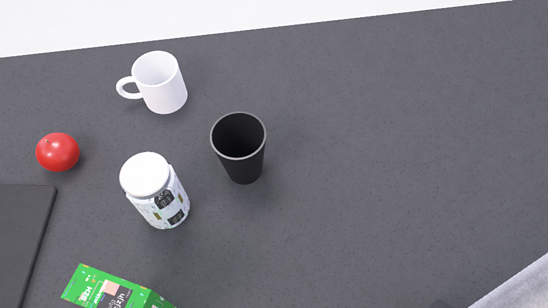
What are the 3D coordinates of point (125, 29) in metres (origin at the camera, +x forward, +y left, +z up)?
(2.100, 0.732, 0.615)

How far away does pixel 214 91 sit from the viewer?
79.2 centimetres

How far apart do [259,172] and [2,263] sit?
0.41 m

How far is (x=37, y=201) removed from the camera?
26.88 inches

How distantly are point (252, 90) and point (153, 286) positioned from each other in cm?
38.1

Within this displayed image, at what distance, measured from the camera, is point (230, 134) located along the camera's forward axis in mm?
668

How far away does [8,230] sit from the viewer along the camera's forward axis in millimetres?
661

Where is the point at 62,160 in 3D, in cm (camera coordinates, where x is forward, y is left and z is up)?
(68.1, 34.0, -1.0)

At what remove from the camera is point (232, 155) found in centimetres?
70.8

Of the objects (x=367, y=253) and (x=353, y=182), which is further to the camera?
(x=353, y=182)

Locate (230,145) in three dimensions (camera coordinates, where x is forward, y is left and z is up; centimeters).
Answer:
(68.7, 7.0, 1.4)

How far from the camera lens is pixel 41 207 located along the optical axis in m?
0.68

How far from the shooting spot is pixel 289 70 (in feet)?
2.66

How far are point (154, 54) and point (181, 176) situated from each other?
22.1cm

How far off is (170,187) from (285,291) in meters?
0.22

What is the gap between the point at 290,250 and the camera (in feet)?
2.11

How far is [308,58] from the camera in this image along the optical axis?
82.5 cm

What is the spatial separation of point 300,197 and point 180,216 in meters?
0.19

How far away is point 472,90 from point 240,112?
440 millimetres

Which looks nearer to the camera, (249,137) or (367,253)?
(367,253)
